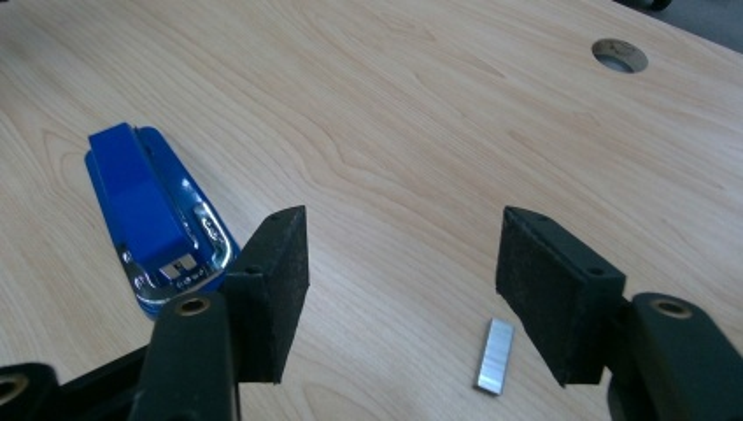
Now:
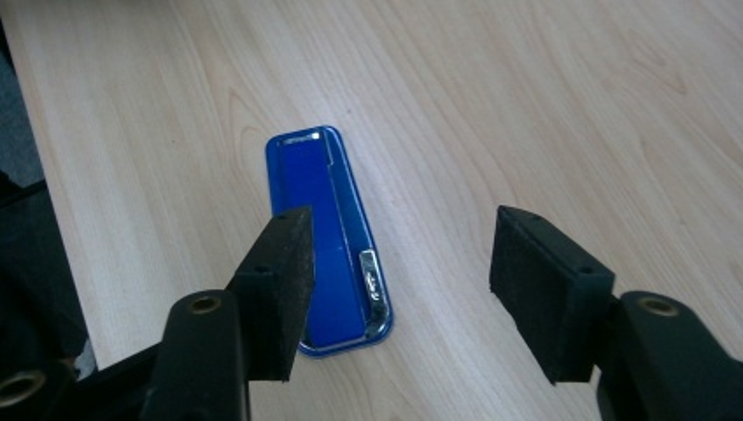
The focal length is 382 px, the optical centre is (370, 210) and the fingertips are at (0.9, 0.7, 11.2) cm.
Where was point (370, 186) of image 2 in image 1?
[199, 165]
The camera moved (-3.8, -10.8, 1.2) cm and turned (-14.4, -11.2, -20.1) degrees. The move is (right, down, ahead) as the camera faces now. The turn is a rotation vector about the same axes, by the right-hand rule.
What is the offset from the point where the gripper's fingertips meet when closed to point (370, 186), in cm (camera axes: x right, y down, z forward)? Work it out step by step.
Match in image 1: (199, 165)
Lens distortion: small
With the camera's turn undone = (199, 165) rotated by (14.4, 11.2, 20.1) degrees = (314, 24)
Shift in y = 24 - 186 = -162 px
Pixels from centre = 24 - 210 = -186 px
Depth = (focal length × move down - pixels from centre × move ahead) / shift = (382 × (-10.8) - (-186) × 1.2) / (-162) = (-4125.6 - (-223.2)) / (-162) = -3902.4 / (-162) = 24.1 cm
Right of the camera = (x - centre x) × depth / focal length = (370 - 370) × 24.1 / 382 = 0.0 cm
Down from the camera = (y - centre y) × depth / focal length = (186 - 210) × 24.1 / 382 = -1.5 cm
From the fingertips = (right, down, depth) - fingertips = (0.0, -1.5, 24.1) - (0.9, 0.7, 11.2) = (-0.9, -2.2, 12.9) cm
Between the fingers? no
